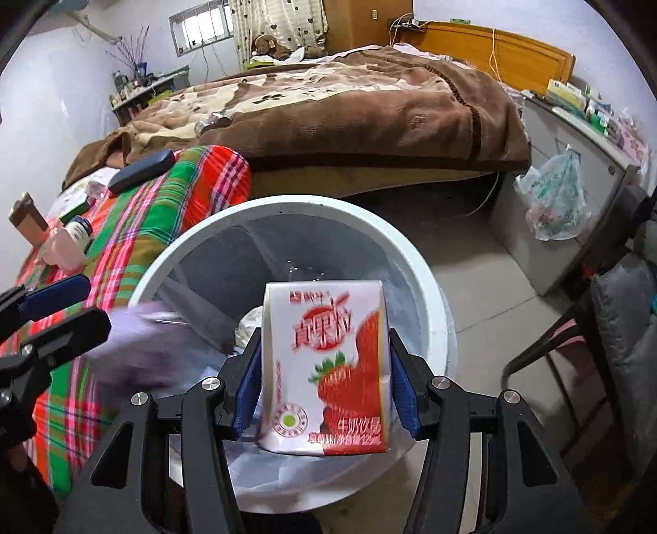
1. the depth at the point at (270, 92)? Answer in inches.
32 in
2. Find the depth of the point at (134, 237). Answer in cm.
22 cm
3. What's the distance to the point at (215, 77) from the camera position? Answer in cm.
183 cm
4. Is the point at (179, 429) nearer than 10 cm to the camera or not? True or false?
true
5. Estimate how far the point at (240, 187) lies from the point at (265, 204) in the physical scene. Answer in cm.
28 cm
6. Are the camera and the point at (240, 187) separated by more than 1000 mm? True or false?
false
